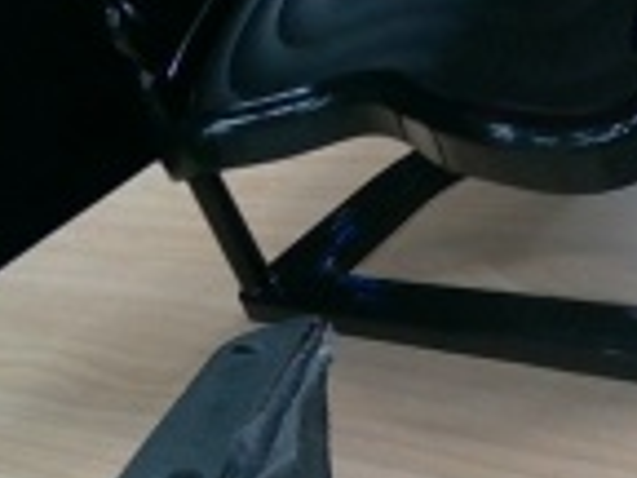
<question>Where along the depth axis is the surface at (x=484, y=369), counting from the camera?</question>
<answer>0.367 meters</answer>
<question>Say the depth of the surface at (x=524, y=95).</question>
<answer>0.295 meters</answer>
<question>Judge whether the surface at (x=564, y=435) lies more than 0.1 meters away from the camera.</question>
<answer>yep</answer>
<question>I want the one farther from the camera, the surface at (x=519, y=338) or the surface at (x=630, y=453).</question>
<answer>the surface at (x=519, y=338)</answer>
